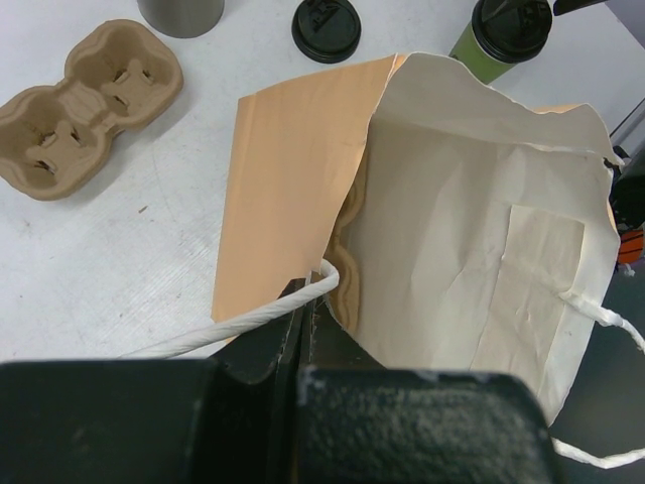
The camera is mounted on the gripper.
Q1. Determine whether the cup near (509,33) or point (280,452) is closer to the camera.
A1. Point (280,452).

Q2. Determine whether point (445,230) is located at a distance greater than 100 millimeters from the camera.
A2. Yes.

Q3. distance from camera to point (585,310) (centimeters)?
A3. 18.6 centimeters.

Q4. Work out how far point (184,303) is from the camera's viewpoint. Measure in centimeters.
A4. 45.8 centimeters.

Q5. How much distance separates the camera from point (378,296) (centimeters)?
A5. 27.2 centimeters.

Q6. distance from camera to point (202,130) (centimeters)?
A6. 48.1 centimeters.

